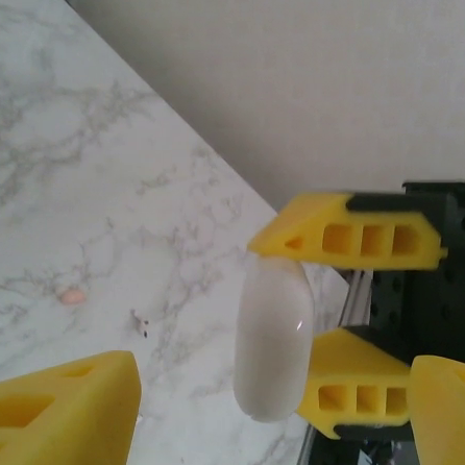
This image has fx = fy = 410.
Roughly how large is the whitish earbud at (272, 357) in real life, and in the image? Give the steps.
True span ≈ 5.0 cm
Edge pixels: (269, 422), (278, 257)
Span in the image = sqrt((278 - 269)^2 + (422 - 257)^2) = 165 px
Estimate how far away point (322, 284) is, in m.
0.705
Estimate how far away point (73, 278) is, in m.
0.423
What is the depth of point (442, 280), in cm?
16.8
